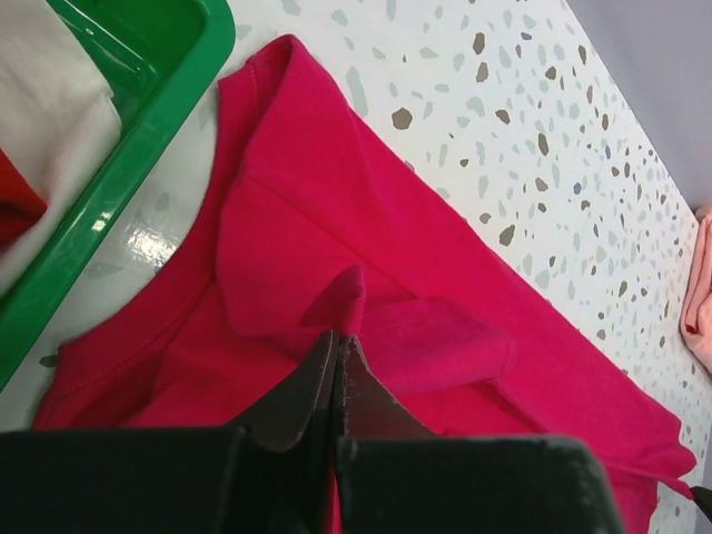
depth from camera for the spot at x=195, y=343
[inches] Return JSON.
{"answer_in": 8.4}

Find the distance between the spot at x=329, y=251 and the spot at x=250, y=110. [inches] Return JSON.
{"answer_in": 3.5}

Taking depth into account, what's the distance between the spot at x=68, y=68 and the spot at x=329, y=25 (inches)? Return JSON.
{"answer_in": 6.2}

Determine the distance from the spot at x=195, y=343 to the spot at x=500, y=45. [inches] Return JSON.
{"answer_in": 13.1}

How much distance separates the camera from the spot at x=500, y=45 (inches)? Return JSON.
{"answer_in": 14.2}

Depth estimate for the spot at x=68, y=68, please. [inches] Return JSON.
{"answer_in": 6.1}

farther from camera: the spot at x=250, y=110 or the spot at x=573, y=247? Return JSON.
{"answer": "spot at x=573, y=247"}

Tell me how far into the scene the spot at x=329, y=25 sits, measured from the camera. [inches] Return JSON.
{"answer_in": 10.3}

